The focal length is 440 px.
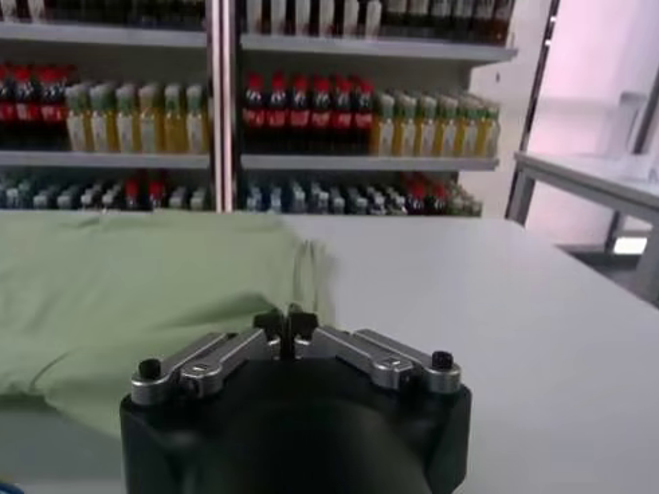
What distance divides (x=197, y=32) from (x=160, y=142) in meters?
0.356

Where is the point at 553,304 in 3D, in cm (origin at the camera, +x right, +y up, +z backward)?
(24.9, -6.4, -51.1)

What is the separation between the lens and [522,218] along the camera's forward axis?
4.903 ft

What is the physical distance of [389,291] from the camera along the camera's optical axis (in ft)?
1.671

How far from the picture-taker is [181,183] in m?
1.630

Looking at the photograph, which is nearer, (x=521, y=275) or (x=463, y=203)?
(x=521, y=275)

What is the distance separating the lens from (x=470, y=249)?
0.640m

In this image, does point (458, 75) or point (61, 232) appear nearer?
point (61, 232)

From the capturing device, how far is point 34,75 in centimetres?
129.4

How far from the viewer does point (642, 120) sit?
237.3cm

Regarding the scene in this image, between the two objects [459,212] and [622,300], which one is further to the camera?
[459,212]

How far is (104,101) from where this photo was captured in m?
1.339

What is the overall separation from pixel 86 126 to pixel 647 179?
1573mm

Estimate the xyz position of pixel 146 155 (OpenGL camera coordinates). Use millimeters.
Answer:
(-590, 297, -1387)

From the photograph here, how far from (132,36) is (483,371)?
134.8 centimetres

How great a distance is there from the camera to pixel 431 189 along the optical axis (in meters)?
1.687

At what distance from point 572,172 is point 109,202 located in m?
1.387

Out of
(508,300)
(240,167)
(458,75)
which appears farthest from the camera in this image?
(458,75)

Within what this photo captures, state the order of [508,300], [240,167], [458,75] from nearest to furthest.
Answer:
[508,300], [240,167], [458,75]

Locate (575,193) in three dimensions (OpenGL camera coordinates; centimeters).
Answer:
(65.4, 14.1, -123.2)

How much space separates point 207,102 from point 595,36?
190.9 centimetres

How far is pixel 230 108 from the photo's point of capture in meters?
1.300

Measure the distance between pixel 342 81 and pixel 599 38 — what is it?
1.483 m
